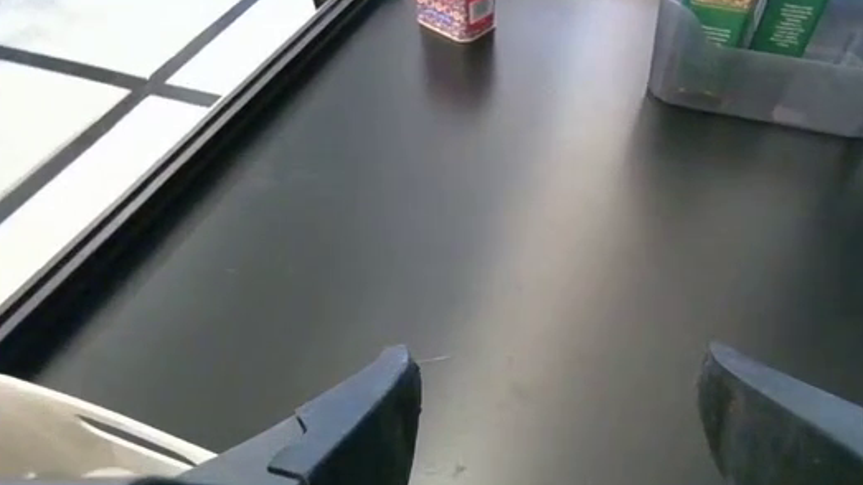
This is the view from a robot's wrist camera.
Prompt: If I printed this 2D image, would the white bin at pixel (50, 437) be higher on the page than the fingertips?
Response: No.

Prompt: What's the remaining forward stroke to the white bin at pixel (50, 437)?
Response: 88 mm.

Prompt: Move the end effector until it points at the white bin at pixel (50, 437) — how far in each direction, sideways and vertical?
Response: Left: 201 mm / down: 81 mm.

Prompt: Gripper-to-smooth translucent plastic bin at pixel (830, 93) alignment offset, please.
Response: Right: 225 mm / up: 53 mm.

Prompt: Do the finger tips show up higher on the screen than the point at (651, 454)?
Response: Yes.

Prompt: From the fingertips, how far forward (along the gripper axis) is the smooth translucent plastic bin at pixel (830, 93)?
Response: 316 mm.

